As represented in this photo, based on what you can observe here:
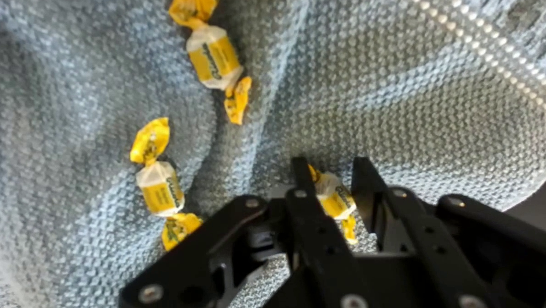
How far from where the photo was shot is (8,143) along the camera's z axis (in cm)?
12.3

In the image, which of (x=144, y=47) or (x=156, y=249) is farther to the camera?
(x=156, y=249)

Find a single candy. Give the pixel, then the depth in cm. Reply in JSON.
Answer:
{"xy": [338, 202], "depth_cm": 16.6}

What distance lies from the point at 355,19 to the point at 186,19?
0.233ft

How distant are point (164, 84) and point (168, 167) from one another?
36mm

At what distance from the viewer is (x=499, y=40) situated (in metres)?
0.158

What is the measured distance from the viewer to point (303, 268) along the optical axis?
89mm

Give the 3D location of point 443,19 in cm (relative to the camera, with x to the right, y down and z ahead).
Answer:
(7.6, -6.0, 14.9)

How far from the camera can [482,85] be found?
170mm

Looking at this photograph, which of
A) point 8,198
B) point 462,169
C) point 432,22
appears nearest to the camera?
point 8,198

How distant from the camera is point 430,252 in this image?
8.9cm

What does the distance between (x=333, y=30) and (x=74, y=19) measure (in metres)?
0.102

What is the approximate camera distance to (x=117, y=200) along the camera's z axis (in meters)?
0.142

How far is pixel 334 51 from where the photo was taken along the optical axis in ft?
0.490

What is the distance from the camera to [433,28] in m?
0.151

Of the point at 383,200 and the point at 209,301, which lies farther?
the point at 383,200

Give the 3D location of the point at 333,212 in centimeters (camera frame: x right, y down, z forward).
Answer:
(3.0, 2.9, 16.6)

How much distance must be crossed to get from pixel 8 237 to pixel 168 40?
0.324 feet
